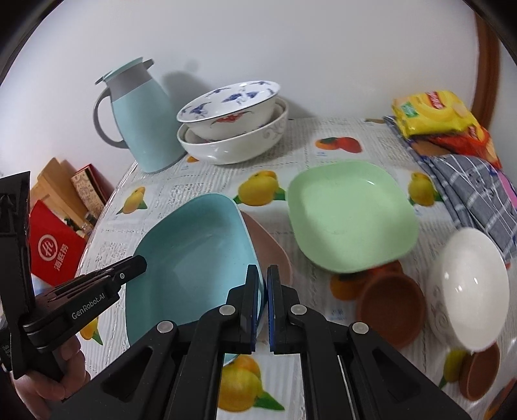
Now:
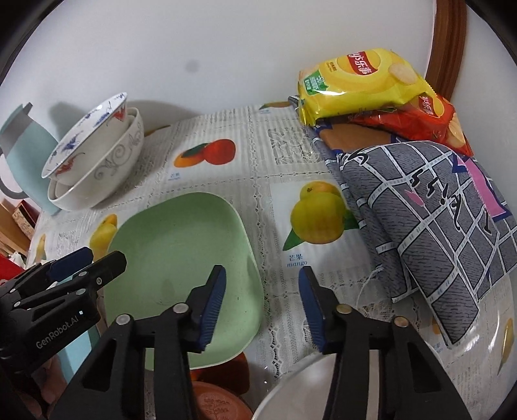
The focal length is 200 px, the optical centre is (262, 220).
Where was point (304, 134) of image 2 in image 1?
[400, 144]
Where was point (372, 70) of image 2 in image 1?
[442, 106]
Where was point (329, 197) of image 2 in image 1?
[426, 181]
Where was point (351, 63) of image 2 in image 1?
[429, 99]
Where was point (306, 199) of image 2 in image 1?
[414, 180]
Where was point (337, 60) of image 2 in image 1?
[420, 96]
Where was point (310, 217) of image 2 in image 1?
[418, 190]
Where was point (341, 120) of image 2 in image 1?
[422, 138]
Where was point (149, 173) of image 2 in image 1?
[293, 149]
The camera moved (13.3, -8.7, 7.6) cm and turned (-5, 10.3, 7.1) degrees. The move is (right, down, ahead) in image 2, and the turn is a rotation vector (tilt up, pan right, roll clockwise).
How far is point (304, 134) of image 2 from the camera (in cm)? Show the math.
Match in image 1: (400, 144)
Lens distortion: too large to triangulate
Estimated depth ≈ 24.7 cm
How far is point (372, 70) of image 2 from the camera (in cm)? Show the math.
Match in image 1: (442, 106)
Lens distortion: too large to triangulate
Estimated depth ≈ 16.4 cm
